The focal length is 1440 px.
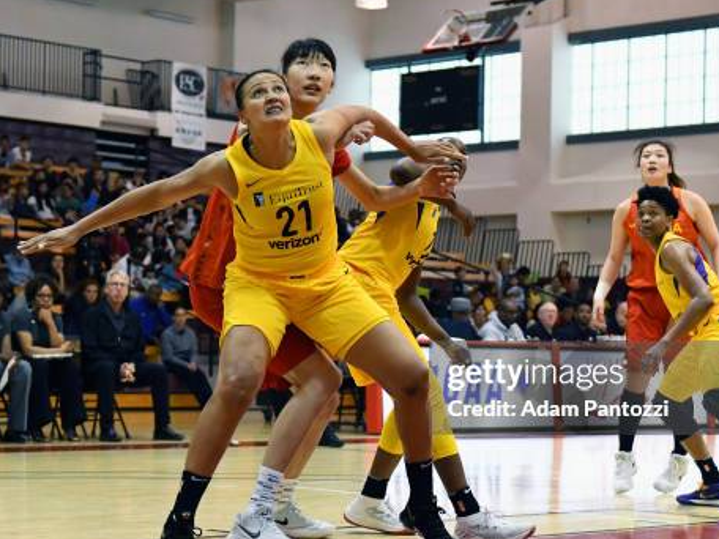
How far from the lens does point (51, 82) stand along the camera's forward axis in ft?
86.0

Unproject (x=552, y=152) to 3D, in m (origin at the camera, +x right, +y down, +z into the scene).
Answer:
(3.69, -2.24, 27.58)

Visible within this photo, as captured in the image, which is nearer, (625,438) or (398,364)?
(398,364)

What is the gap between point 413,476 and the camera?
5415 mm

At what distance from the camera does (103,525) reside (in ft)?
21.1

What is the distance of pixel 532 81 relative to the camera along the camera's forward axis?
27648 mm

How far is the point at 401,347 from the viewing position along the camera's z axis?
17.1 feet

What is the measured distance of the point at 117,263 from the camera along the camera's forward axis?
19775 millimetres

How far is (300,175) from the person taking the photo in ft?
16.9

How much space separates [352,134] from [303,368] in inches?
36.2

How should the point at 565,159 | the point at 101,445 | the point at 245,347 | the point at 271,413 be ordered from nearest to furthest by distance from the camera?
1. the point at 245,347
2. the point at 101,445
3. the point at 271,413
4. the point at 565,159

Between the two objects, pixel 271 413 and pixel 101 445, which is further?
pixel 271 413

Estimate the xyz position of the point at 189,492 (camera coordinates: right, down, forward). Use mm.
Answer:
(-593, 781, 5026)

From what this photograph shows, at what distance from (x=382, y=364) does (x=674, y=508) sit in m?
2.89

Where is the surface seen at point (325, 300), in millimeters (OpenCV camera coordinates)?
(-123, 112, 5236)

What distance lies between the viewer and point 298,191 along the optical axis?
16.8 feet

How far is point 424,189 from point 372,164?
25189 mm

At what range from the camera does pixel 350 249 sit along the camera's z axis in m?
6.23

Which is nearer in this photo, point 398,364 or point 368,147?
point 398,364

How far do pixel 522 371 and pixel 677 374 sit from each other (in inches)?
306

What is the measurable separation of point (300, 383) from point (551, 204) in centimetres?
2253

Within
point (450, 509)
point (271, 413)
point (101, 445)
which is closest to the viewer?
point (450, 509)

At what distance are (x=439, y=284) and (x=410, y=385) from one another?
19.8 metres
